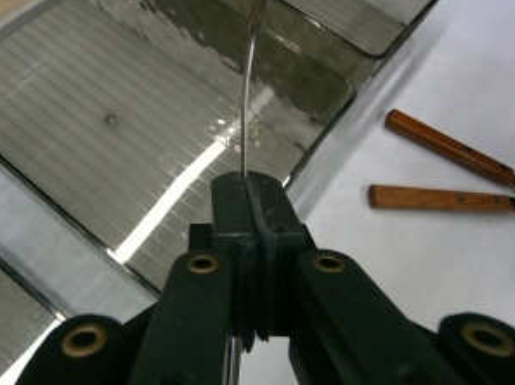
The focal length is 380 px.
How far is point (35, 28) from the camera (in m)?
0.307
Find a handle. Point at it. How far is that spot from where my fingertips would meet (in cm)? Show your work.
Where the fingertips would meet: at (243, 202), depth ≈ 11.4 cm
Handle: at (401, 123), depth ≈ 28.5 cm
Forward = object depth - fingertip depth = 28.5 - 11.4 = 17.1 cm
Right of the fingertips ≈ 13.5 cm
Down from the fingertips ≈ -4.8 cm
Distance = √(forward² + right² + down²) = √(17.1² + 13.5² + (-4.8)²) = 22.3 cm
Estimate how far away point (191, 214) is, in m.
0.249
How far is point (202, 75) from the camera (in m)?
0.294
